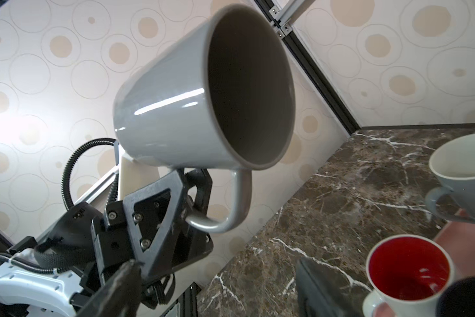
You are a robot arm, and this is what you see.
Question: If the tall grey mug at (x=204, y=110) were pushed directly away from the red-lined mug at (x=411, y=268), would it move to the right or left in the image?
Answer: Left.

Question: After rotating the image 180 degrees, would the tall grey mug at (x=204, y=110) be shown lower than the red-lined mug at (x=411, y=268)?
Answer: Yes.

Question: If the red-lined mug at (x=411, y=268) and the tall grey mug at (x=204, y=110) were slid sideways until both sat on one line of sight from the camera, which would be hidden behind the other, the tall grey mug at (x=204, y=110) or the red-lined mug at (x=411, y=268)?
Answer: The red-lined mug.

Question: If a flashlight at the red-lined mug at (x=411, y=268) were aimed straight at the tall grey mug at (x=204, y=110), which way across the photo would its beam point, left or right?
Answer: Left.

